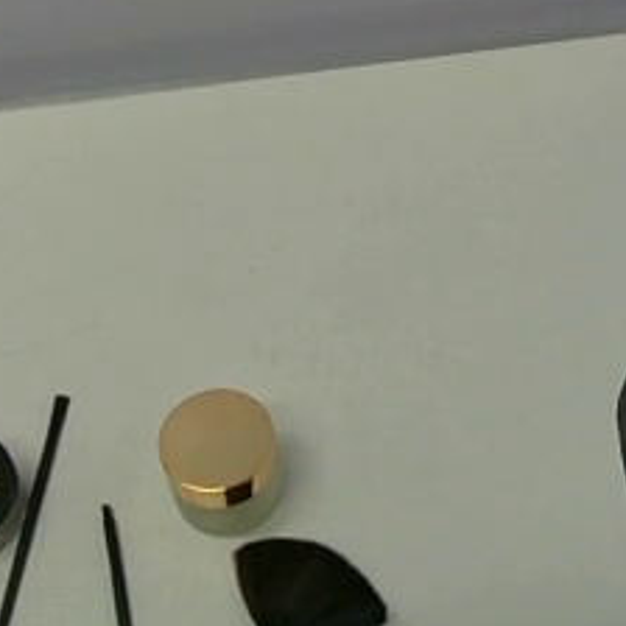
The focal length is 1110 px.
### If the image is split into two equal columns numbered 0 and 1 from the right, which holds the gold-topped compact, column 0 or column 1?
column 1

### A puck slides from the gold-topped compact horizontally toward the right border of the image. Will it go over the image's central vertical line?
yes

